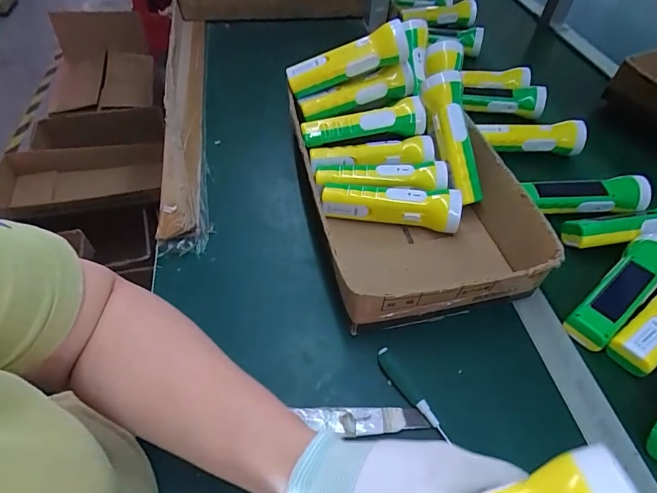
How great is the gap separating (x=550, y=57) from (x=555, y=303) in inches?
34.89

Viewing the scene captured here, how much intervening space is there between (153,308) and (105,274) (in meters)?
0.046

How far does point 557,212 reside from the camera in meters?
0.552

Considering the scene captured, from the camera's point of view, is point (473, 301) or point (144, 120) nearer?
point (473, 301)

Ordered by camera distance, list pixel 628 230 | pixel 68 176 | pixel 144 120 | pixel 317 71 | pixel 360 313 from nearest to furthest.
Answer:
pixel 360 313 < pixel 628 230 < pixel 317 71 < pixel 68 176 < pixel 144 120

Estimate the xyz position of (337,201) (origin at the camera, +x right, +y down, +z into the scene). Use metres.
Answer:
(0.011, -0.056, 0.499)

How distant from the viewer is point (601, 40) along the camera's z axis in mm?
998

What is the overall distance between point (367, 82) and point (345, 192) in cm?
19.6

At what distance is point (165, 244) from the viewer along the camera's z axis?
0.489 m

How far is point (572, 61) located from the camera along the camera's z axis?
1.051 meters

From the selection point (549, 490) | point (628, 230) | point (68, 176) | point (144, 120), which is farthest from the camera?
point (144, 120)

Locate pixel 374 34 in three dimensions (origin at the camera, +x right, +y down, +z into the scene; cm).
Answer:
(6.3, -29.0, 54.9)

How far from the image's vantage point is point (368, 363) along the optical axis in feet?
1.310

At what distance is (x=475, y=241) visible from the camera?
19.01 inches

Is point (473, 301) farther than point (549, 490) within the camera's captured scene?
Yes

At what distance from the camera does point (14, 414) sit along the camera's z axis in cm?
19.5

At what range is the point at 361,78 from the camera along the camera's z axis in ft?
1.916

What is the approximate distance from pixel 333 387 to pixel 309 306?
0.093m

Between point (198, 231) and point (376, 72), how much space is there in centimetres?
34.4

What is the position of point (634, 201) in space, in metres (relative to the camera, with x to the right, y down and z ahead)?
(0.410, -0.060, 0.538)

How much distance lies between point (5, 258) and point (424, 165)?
0.441 meters

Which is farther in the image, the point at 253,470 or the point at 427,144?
the point at 427,144

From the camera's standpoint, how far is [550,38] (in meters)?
1.042
